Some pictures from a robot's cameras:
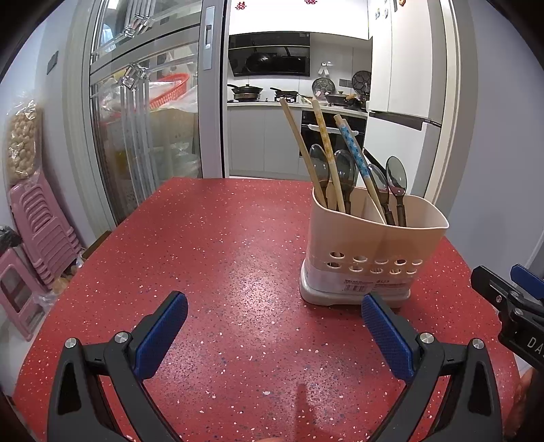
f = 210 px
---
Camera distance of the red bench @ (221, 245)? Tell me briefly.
Looks like 34.2 centimetres.
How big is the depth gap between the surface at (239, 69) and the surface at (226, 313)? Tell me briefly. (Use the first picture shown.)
Roughly 163.0 centimetres farther from the camera.
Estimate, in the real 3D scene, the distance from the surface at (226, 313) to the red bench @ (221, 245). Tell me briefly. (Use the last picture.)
About 13.5 centimetres apart.
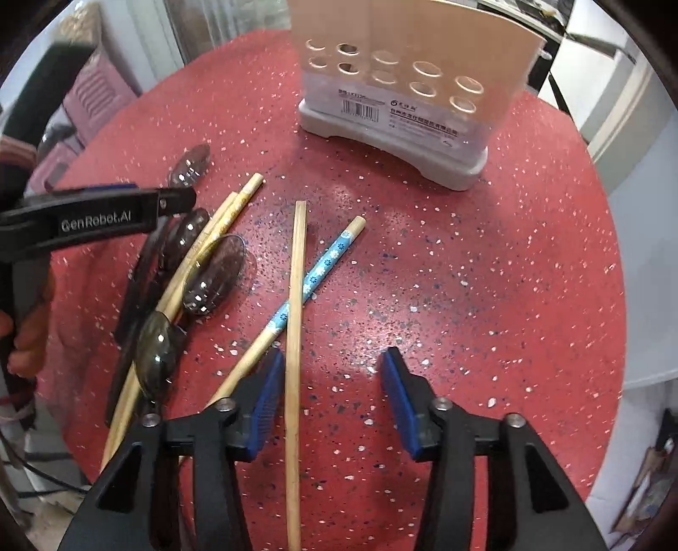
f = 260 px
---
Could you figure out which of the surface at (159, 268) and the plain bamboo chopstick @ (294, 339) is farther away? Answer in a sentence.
The surface at (159, 268) is the farther one.
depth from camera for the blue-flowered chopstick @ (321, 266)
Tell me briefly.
Roughly 13.8 centimetres from the viewpoint.
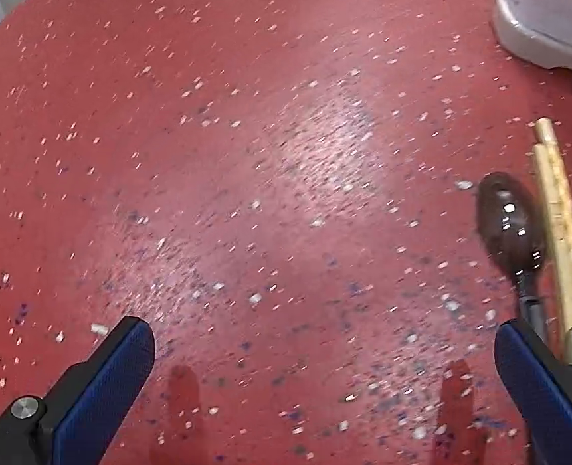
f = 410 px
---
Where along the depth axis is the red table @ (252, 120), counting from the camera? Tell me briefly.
About 18.4 centimetres.
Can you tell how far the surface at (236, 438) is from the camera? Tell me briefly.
Somewhere near 11.7 centimetres.
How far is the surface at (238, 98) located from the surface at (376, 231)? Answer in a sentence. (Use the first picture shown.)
It's about 222.8 centimetres.
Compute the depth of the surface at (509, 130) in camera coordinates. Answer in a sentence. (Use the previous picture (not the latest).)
I'd say 20.4 centimetres.
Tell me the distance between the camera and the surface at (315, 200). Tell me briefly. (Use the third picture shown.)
Estimated at 16.1 centimetres.
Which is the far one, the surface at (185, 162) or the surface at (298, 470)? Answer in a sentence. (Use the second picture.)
The surface at (185, 162) is farther.
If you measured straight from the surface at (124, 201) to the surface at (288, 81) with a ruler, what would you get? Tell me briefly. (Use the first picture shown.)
Around 206.3 centimetres.
